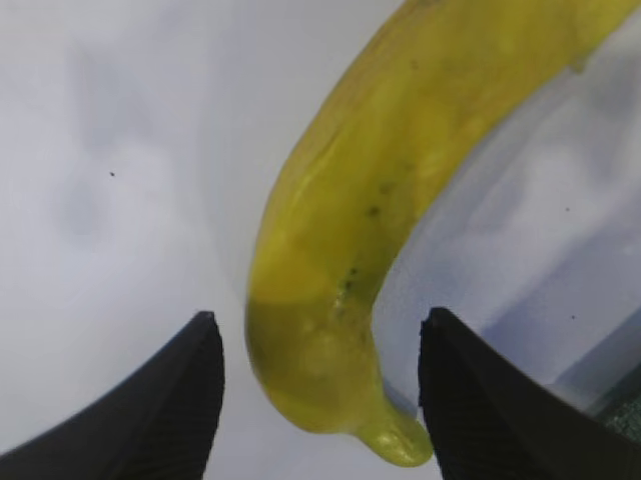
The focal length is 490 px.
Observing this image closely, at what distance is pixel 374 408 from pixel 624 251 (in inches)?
3.52

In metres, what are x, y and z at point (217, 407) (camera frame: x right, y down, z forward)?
(-0.024, 0.043, 0.113)

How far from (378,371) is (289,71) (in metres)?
0.089

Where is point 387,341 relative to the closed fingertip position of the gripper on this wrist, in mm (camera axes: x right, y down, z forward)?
(23, 15, 42)

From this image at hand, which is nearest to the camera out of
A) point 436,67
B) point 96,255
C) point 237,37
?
point 436,67

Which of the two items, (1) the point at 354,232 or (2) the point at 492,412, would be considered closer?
(2) the point at 492,412

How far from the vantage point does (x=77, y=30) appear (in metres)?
0.134

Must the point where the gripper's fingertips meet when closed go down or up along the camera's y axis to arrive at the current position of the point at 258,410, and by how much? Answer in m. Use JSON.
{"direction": "down", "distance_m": 0.041}

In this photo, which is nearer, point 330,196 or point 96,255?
point 330,196

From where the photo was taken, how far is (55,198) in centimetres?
15.0

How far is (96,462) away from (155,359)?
0.101ft

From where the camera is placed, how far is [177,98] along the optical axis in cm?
13.9

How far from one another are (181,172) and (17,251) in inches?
2.37

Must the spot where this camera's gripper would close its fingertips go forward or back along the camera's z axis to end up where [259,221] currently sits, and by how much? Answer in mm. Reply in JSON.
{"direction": "forward", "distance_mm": 30}

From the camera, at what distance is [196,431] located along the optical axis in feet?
0.321

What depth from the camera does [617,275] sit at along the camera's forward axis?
15.3 cm

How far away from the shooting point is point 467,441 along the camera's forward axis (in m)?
0.088

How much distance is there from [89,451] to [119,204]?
0.097 m

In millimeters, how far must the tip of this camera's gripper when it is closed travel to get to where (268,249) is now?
23

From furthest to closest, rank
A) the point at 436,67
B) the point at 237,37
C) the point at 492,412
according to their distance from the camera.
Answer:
the point at 237,37, the point at 436,67, the point at 492,412

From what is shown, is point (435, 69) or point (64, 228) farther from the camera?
point (64, 228)

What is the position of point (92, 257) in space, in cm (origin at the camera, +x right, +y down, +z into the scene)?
(-7.3, 1.1, 15.6)

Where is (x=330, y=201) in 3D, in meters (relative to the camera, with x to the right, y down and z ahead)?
(0.002, -0.004, 0.107)

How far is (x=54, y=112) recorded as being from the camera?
0.465 feet

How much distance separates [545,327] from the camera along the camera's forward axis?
0.160 metres

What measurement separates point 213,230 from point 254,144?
30 mm

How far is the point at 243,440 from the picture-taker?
0.178 metres
